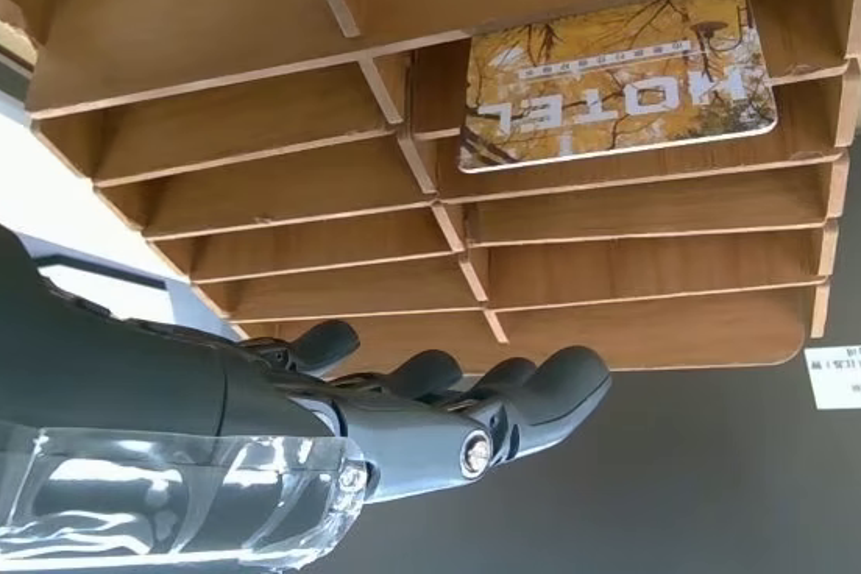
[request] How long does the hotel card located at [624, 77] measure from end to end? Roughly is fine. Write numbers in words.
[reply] Fifty-two millimetres
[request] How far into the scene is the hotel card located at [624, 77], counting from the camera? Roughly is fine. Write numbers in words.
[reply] One hundred nineteen millimetres
